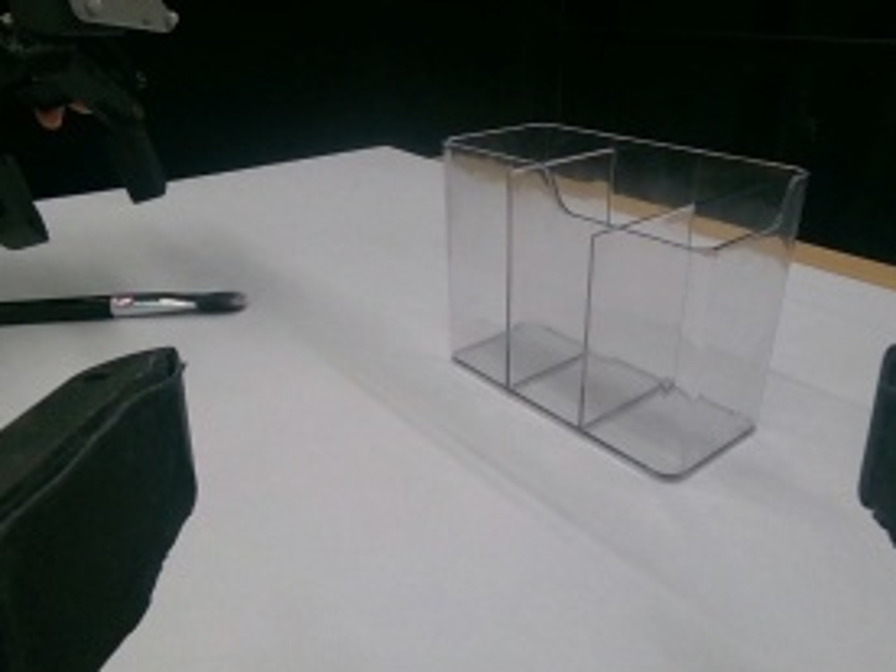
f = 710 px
Is the organizer small enough across to fit a 20 cm opening? (yes/no)
Answer:
yes
Now find how far the organizer at x=624, y=290 is from the brush at x=108, y=310.
Answer:
28.2 cm
For the organizer and the brush, whose distance to the camera is larger?
Answer:
the brush
